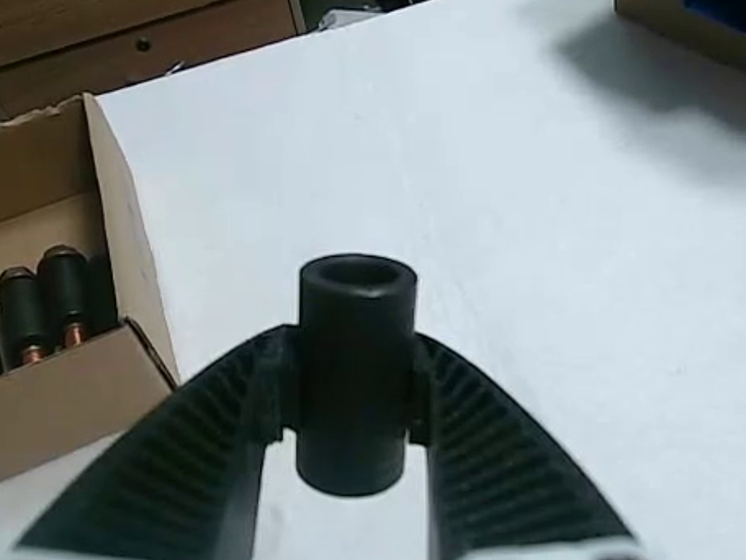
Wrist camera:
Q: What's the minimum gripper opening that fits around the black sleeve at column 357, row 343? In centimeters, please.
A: approximately 2.0 cm
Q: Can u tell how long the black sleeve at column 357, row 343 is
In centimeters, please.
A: approximately 4.3 cm
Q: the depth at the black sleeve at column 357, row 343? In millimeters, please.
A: approximately 123 mm
